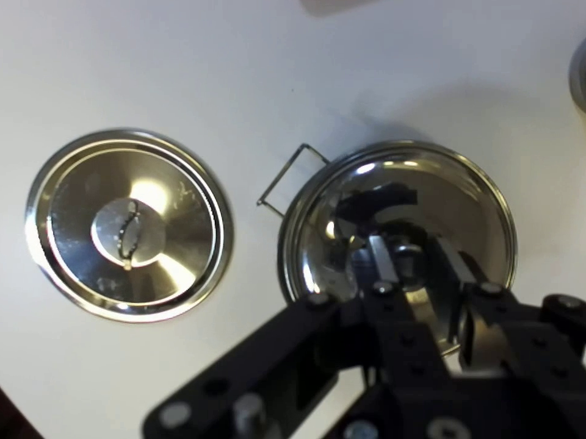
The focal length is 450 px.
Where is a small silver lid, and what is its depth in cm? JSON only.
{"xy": [128, 226], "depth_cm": 22.8}
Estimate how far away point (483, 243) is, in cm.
19.5
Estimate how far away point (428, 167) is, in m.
0.189
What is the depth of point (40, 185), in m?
0.220
